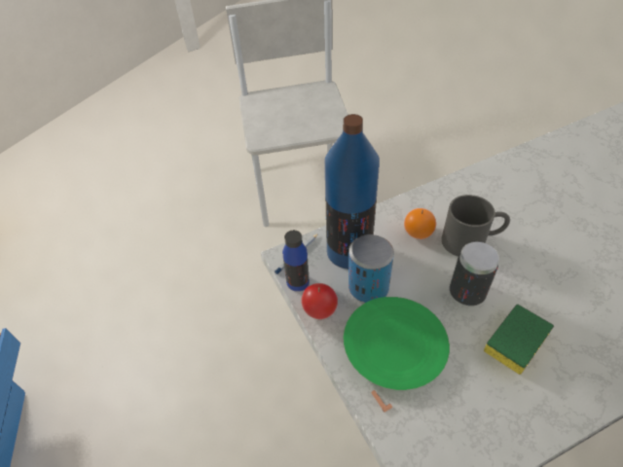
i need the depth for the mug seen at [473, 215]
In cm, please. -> 97.0
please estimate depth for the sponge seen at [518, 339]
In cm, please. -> 80.9
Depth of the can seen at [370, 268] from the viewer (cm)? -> 81.4
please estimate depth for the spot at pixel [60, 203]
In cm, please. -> 245.3
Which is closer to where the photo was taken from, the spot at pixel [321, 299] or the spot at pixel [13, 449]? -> spot at pixel [321, 299]
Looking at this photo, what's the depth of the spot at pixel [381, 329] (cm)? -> 85.6
